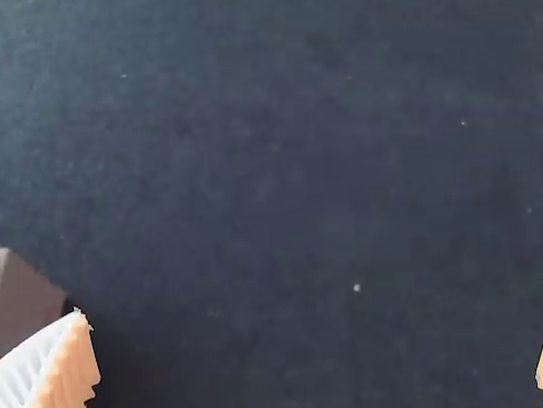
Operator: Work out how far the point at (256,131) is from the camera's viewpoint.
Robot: 35.9 centimetres
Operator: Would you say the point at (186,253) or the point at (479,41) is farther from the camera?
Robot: the point at (479,41)
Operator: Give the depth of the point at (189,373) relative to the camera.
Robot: 30.4 centimetres
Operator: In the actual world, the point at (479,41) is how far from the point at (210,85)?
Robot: 18.8 centimetres
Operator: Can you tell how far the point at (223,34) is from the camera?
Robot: 38.9 centimetres
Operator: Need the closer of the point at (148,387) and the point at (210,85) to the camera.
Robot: the point at (148,387)
